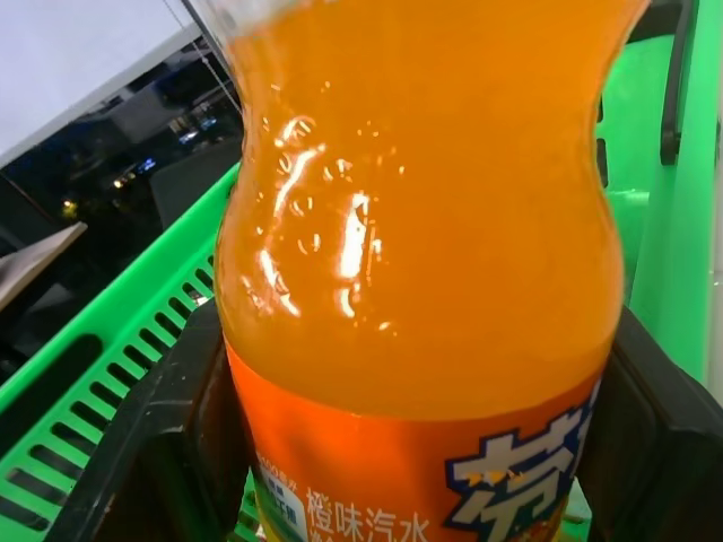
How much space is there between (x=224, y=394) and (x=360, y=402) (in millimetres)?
24

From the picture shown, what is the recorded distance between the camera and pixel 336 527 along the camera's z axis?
0.061m

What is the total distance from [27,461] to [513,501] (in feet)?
0.786

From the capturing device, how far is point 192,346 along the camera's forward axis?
0.225ft

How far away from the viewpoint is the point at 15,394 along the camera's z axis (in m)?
0.209

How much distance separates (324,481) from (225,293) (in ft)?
0.094

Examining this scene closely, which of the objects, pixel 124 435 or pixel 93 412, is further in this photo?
pixel 93 412

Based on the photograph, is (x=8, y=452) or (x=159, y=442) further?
(x=8, y=452)

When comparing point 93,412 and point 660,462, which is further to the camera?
point 93,412

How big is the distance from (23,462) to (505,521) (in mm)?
238

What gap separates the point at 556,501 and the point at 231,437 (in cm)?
5.1

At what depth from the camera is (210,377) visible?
6.4 centimetres

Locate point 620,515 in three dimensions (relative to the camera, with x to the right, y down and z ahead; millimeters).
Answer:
(37, 36, 65)

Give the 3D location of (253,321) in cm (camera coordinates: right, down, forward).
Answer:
(-1.4, 0.6, 5.8)

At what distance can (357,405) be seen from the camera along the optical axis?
5.3cm

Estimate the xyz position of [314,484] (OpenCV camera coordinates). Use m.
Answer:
(-0.007, 0.028, 0.059)

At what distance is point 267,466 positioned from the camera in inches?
2.56

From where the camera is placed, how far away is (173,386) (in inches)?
2.45

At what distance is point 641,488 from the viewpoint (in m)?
0.061

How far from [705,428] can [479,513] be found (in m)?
0.031

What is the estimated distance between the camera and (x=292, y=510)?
6.5 cm
